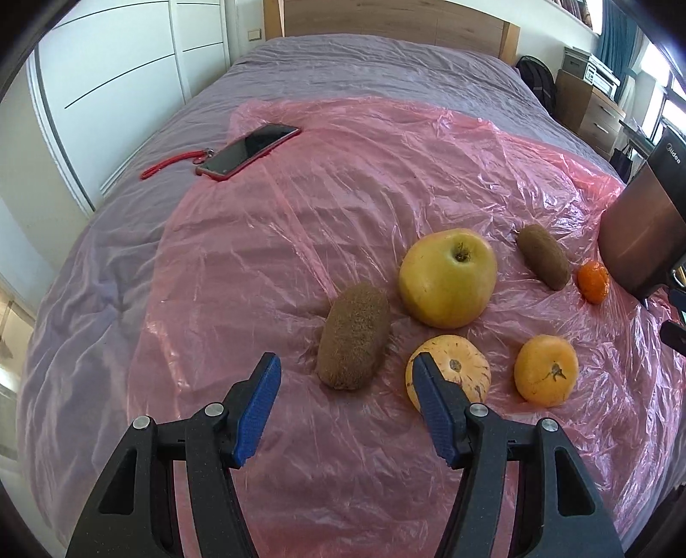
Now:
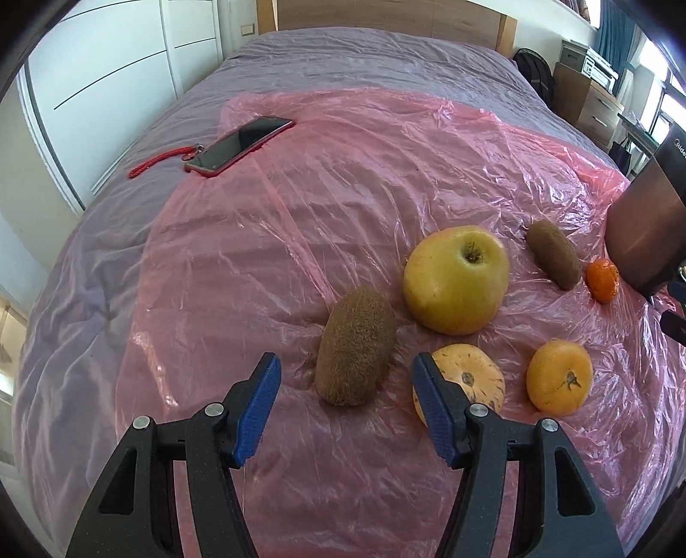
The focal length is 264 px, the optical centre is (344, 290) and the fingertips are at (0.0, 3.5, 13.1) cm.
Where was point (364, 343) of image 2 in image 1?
[361, 331]
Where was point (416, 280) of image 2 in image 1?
[409, 278]
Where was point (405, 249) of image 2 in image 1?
[401, 250]
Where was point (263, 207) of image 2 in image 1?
[272, 210]
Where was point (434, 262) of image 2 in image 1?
[426, 261]
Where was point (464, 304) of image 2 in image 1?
[453, 300]
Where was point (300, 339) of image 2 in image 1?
[304, 329]
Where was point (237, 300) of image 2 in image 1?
[247, 293]
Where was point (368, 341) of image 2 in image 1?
[365, 330]
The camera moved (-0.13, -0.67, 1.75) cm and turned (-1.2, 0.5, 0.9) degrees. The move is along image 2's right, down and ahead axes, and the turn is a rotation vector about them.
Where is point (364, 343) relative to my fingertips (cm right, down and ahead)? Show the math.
In image 1: (361, 331)
Lens distortion: small
With the camera's turn undone = (361, 331) rotated by (1.2, -0.5, -0.9) degrees = (359, 325)
Shift in y = 325 - 343 = -18 px
Pixels from centre = 325 - 290 = 35 px
Depth = (focal length * move down - pixels from centre * move ahead) / shift = (264 * (-0.67) - 35 * 1.75) / (-18) = (-176.88 - 61.25) / (-18) = -238.13 / (-18) = 13.2 cm
Right of the camera = (x - centre x) * depth / focal length = (364 - 344) * 13.2 / 264 = 1.0 cm
Down from the camera = (y - centre y) * depth / focal length = (343 - 290) * 13.2 / 264 = 2.6 cm
Offset = (right, down, depth) - fingertips = (1.0, 2.6, 13.2) - (0.0, 3.5, 13.1) = (1.0, -0.9, 0.1) cm
If I closed now, would that point be between the fingertips? yes
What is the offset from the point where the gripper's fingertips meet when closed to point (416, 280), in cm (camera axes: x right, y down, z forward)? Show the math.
In image 1: (409, 278)
Lens distortion: small
With the camera's turn undone = (409, 278) rotated by (1.2, -0.5, -0.9) degrees = (406, 271)
Shift in x = 406 - 416 = -10 px
Pixels from centre = 406 - 344 = 62 px
Depth = (focal length * move right - pixels from centre * move ahead) / shift = (264 * (-0.13) - 62 * 1.75) / (-10) = (-34.32 - 108.5) / (-10) = -142.82 / (-10) = 14.3 cm
Right of the camera = (x - centre x) * depth / focal length = (416 - 344) * 14.3 / 264 = 3.9 cm
Down from the camera = (y - centre y) * depth / focal length = (280 - 290) * 14.3 / 264 = -0.5 cm
Offset = (right, down, depth) - fingertips = (3.9, -0.5, 14.3) - (0.0, 3.5, 13.1) = (3.9, -4.0, 1.2) cm
If I closed now, would that point be between the fingertips? no
